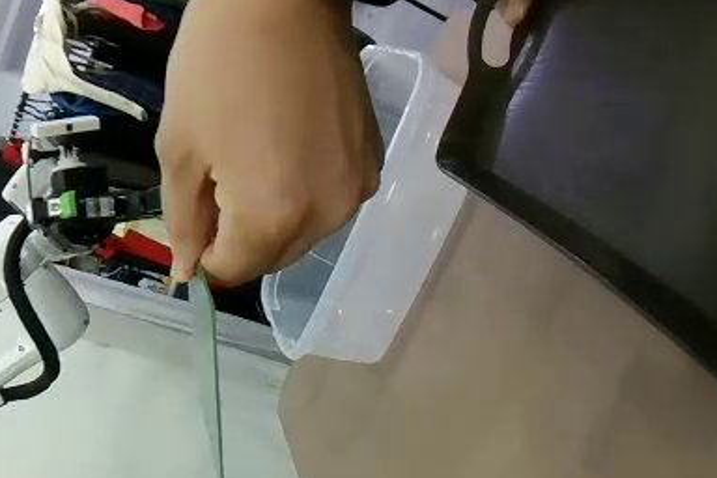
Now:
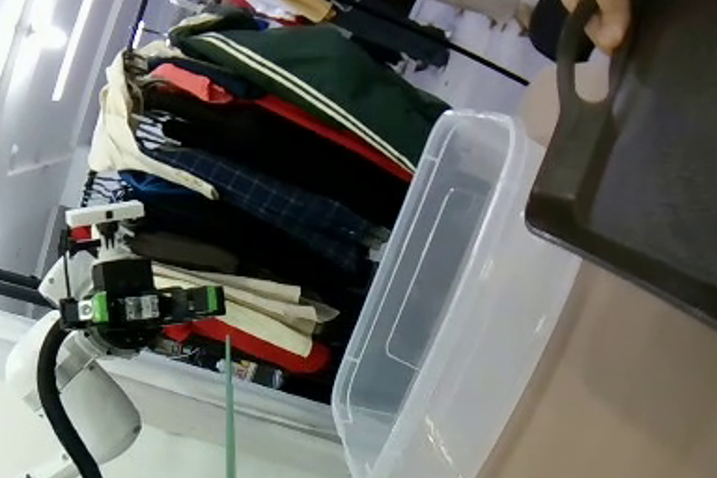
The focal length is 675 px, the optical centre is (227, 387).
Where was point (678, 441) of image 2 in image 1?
[548, 310]
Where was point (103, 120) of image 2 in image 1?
[38, 45]
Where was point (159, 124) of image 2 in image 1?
[91, 48]
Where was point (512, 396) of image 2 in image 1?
[416, 284]
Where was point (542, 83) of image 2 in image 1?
[456, 23]
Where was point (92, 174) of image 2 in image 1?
[24, 96]
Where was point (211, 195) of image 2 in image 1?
[141, 116]
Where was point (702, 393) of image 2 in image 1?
[567, 272]
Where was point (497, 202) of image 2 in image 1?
[404, 123]
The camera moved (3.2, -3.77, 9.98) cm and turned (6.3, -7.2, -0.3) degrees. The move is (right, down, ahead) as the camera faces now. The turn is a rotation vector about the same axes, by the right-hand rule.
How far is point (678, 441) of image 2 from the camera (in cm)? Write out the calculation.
Same point in image 1: (548, 310)
Lens distortion: too large to triangulate
Depth ~ 33.1 cm
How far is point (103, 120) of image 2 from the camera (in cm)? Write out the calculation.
Same point in image 1: (38, 45)
Lens distortion: too large to triangulate
Depth ~ 171.0 cm
